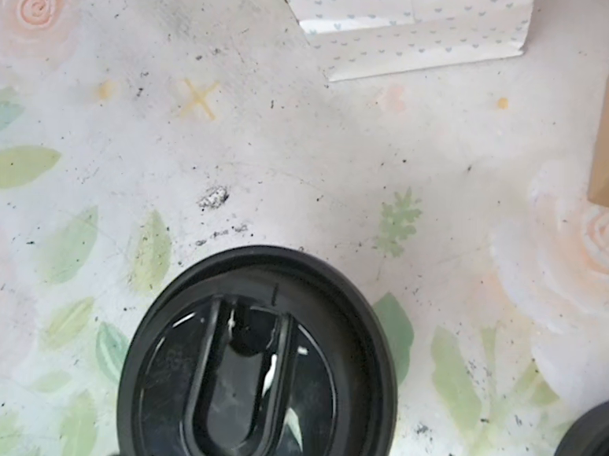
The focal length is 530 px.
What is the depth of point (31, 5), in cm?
35.4
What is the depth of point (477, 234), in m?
0.28
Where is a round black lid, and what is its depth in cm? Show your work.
Location: (259, 387)
Edges: (120, 389), (393, 428)
Size in pixels = √((393 − 120)² + (428 − 389)²) = 276 px
True size ≈ 8.2 cm
Depth = focal length × true size ÷ size in pixels = 530 × 8.2 ÷ 276 = 15.7 cm
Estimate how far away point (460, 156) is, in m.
0.29
